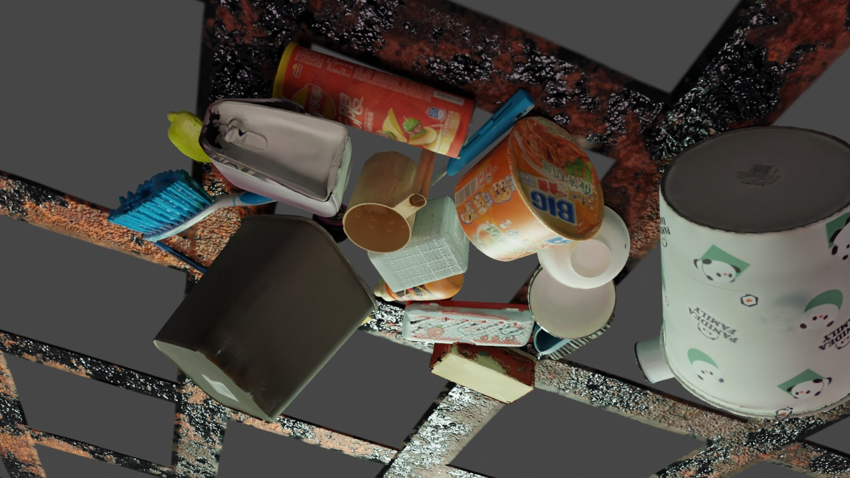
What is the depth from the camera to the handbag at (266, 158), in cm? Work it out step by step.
Edges: (203, 122), (349, 173)
Actual size across the view ≈ 17.3 cm
Size in pixels = √((349 - 203)² + (173 - 122)²) = 155 px
Focal length ≈ 610 px
Depth = focal length · actual size / size in pixels = 610 · 17.3 / 155 = 68.1 cm
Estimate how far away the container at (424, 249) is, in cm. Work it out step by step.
Edges: (373, 265), (462, 229)
Actual size across the view ≈ 12.9 cm
Size in pixels = √((462 - 373)² + (265 - 229)²) = 96 px
Depth = focal length · actual size / size in pixels = 610 · 12.9 / 96 = 82.0 cm
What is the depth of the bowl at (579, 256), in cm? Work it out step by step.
Edges: (549, 275), (625, 224)
Actual size across the view ≈ 11.4 cm
Size in pixels = √((625 - 549)² + (275 - 224)²) = 92 px
Depth = focal length · actual size / size in pixels = 610 · 11.4 / 92 = 75.6 cm
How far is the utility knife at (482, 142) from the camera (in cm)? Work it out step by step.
Edges: (432, 186), (527, 92)
Actual size across the view ≈ 15.8 cm
Size in pixels = √((527 - 432)² + (186 - 92)²) = 134 px
Depth = focal length · actual size / size in pixels = 610 · 15.8 / 134 = 71.9 cm
